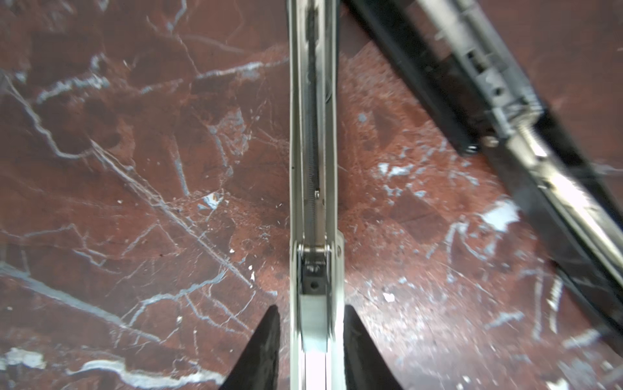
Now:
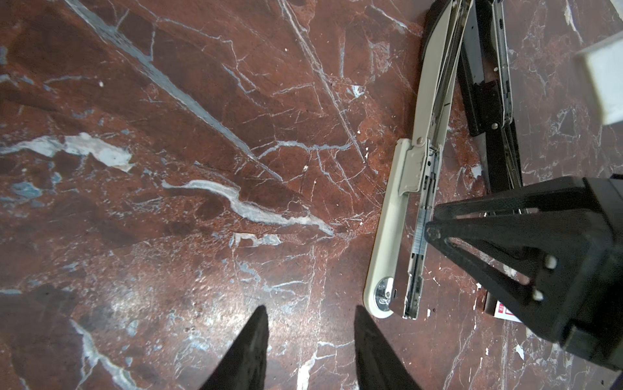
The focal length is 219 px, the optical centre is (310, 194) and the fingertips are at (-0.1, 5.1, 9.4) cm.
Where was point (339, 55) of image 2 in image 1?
[176, 170]
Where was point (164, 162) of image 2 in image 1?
[62, 354]
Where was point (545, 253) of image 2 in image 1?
out of view
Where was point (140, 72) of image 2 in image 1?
[26, 288]
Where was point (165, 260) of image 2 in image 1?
out of view
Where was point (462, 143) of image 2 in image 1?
[443, 180]
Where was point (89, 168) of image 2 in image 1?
[24, 372]
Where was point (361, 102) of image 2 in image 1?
[223, 211]
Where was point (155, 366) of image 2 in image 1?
out of view
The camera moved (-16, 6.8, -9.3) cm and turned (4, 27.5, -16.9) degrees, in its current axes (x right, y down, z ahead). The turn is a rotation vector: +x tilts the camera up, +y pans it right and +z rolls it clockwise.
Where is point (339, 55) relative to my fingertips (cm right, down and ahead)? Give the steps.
Same point in image 1: (176, 170)
Lens distortion: small
Corrected for the turn = (176, 170) rotated by (-4, -27.5, 16.9) degrees = (-22, 93)
Disparity in x = -22 - 339 = -361 px
Pixels from centre = -22 - 310 = -332 px
Depth = (focal length * move right - pixels from centre * move ahead) / disparity = (219 * (-16) - (-332) * (-9.3)) / (-361) = (-3504 - 3087.6) / (-361) = -6591.6 / (-361) = 18.3 cm
Right of the camera ≈ 2.4 cm
Down from the camera ≈ -10.8 cm
Offset = (right, down, depth) - fingertips = (2.4, -10.8, 18.3) - (-0.1, 5.1, 9.4) = (2.5, -15.9, 8.9) cm
Between the fingers? no
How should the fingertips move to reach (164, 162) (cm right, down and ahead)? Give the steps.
Same point in image 1: (62, 354)
Lens distortion: small
Corrected for the turn = (62, 354) rotated by (-4, -27.5, 16.9) degrees = (-937, 472)
Disparity in x = -937 - 164 = -1101 px
Pixels from centre = -937 - 310 = -1247 px
Depth = (focal length * move right - pixels from centre * move ahead) / disparity = (219 * (-16) - (-1247) * (-9.3)) / (-1101) = (-3504 - 11597.1) / (-1101) = -15101.1 / (-1101) = 13.7 cm
Right of the camera ≈ -9.2 cm
Down from the camera ≈ -1.8 cm
Offset = (right, down, depth) - fingertips = (-9.2, -1.8, 13.7) - (-0.1, 5.1, 9.4) = (-9.1, -6.9, 4.3) cm
Between the fingers? no
